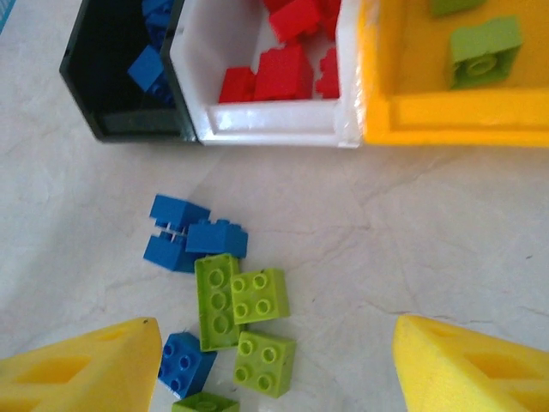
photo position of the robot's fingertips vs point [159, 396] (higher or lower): higher
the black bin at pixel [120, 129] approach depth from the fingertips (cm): 22.1
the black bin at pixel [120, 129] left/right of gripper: left
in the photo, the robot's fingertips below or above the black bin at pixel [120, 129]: below
